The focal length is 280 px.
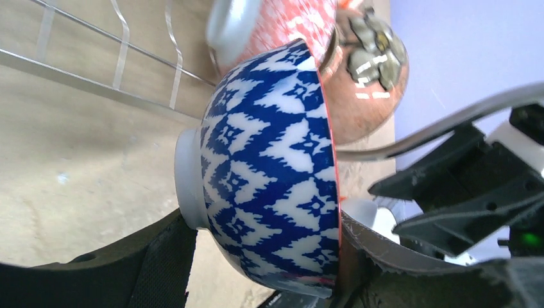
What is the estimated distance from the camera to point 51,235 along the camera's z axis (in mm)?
187

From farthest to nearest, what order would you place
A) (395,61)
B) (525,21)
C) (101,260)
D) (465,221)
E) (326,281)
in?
(525,21) → (465,221) → (395,61) → (326,281) → (101,260)

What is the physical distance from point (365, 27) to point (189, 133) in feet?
0.574

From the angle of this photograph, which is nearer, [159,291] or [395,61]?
[159,291]

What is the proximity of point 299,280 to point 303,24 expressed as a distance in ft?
0.480

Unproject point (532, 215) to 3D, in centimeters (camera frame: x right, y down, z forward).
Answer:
(27.3, 6.3, 29.0)

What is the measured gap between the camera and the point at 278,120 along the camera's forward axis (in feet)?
0.280

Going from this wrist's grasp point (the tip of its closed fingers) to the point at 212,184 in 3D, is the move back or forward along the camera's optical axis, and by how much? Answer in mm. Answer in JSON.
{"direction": "back", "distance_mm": 54}

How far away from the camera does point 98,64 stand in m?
0.203

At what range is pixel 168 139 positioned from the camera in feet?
0.814

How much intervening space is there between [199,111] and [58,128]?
0.115 meters

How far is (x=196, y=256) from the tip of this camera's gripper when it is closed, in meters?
0.167

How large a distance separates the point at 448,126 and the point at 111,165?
11.01 inches

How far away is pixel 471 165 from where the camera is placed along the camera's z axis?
0.266 metres

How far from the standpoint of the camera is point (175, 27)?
9.71 inches

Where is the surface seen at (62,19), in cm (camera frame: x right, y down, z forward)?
(-14.6, -9.3, 18.6)

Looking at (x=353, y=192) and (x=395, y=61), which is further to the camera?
(x=353, y=192)

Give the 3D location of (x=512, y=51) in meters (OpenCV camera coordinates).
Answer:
(0.480, -0.213, 0.554)

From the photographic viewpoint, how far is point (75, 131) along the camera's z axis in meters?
0.194

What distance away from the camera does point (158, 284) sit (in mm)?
91

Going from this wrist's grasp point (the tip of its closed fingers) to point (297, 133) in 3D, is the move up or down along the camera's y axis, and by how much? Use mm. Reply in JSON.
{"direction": "up", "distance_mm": 32}

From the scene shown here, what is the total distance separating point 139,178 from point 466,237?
0.296 m

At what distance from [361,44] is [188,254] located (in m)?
0.189

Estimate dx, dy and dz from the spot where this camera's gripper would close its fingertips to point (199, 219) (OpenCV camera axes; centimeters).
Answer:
(-2.3, 0.0, -3.8)

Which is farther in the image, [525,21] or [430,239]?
[525,21]

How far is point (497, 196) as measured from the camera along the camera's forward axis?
0.229m

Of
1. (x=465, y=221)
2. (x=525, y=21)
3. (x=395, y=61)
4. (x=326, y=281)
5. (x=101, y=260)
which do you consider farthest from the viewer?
(x=525, y=21)
